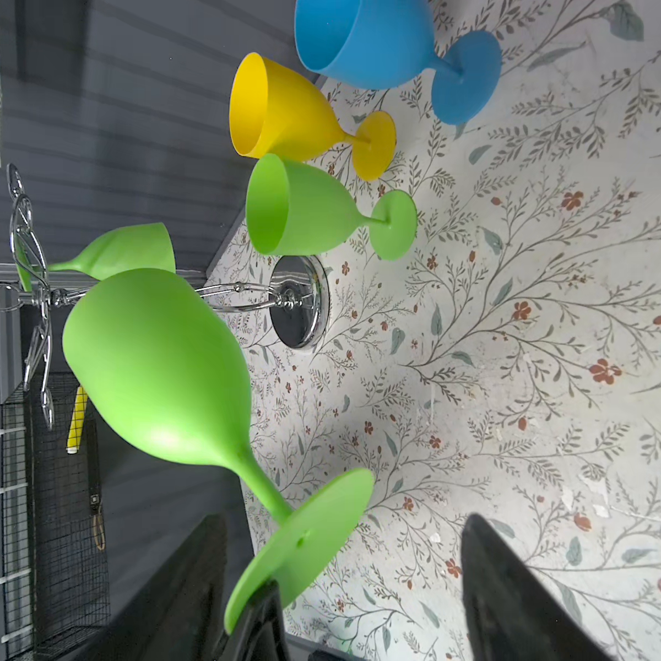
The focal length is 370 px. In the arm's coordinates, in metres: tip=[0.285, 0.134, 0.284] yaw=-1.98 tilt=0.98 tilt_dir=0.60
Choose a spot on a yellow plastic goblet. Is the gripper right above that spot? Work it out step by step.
Yellow plastic goblet: pixel (283, 120)
Where the gripper would land: (635, 392)
Offset right in the picture ≈ -0.224 m
Offset up in the picture ≈ 0.220 m
Picture right, in the arm's axes = (cos(yaw), sin(yaw)) = (cos(-1.98), sin(-1.98)) = (-0.398, -0.917)
Picture up, in the arm's axes = (-sin(yaw), cos(yaw)) = (0.917, -0.398)
Move = offset right × picture right + offset up × picture up = -0.224 × (-0.398, -0.917) + 0.220 × (0.917, -0.398) = (0.291, 0.118) m
New position = tip + move = (0.285, 0.134) + (0.291, 0.118) = (0.576, 0.252) m
Distance to move = √(0.291² + 0.118²) = 0.314 m
Lined up (within 0.02 m)? 0.314 ≥ 0.02, so no
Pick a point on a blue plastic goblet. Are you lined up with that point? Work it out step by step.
Blue plastic goblet: pixel (364, 42)
Where the gripper would land: (635, 392)
Offset right in the picture ≈ -0.111 m
Offset up in the picture ≈ 0.224 m
Picture right, in the arm's axes = (cos(yaw), sin(yaw)) = (cos(-1.98), sin(-1.98)) = (-0.398, -0.917)
Picture up, in the arm's axes = (-sin(yaw), cos(yaw)) = (0.917, -0.398)
Move = offset right × picture right + offset up × picture up = -0.111 × (-0.398, -0.917) + 0.224 × (0.917, -0.398) = (0.250, 0.013) m
New position = tip + move = (0.285, 0.134) + (0.250, 0.013) = (0.535, 0.147) m
Distance to move = √(0.250² + 0.013²) = 0.250 m
Lined up (within 0.02 m)? 0.250 ≥ 0.02, so no
